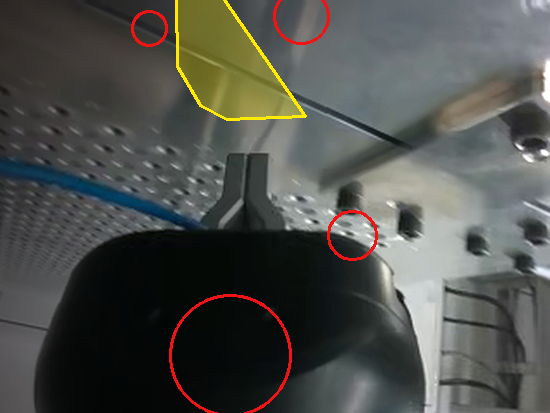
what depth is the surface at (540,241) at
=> 20.8cm.
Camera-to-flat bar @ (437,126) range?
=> 14.8cm.
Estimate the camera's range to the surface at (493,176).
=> 16.3cm.
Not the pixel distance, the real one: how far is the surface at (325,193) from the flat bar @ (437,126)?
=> 6.5cm.
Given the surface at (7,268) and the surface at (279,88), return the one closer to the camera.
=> The surface at (279,88).
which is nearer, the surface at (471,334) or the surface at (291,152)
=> The surface at (291,152).
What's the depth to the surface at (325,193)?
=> 20.5cm.
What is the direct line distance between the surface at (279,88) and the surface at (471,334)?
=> 205.2cm.
